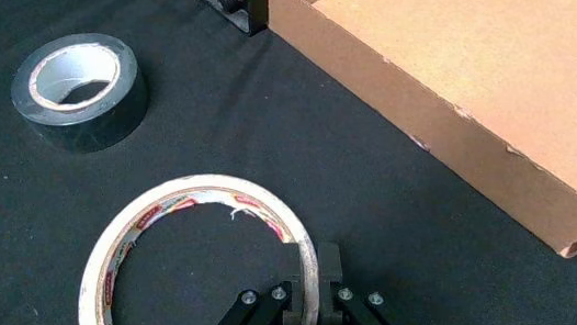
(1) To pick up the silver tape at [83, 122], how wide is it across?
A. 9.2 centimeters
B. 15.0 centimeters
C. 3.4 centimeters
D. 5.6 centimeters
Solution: D. 5.6 centimeters
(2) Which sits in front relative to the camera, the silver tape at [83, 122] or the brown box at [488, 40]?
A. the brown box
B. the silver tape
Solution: B. the silver tape
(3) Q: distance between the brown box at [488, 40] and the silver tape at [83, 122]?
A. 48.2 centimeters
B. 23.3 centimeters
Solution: B. 23.3 centimeters
